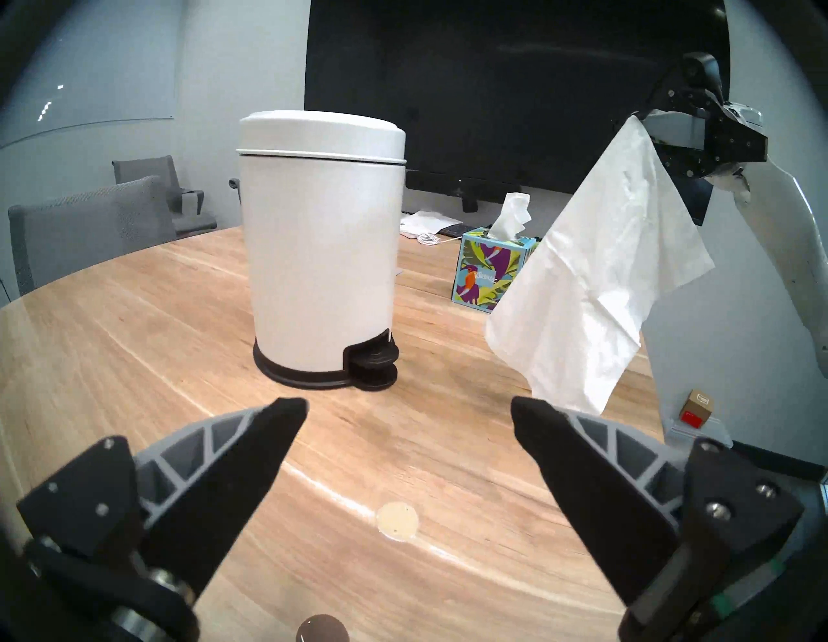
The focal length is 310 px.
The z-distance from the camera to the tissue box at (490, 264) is 54 centimetres.
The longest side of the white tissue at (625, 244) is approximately 18 centimetres.
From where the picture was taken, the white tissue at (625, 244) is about 20 centimetres away.
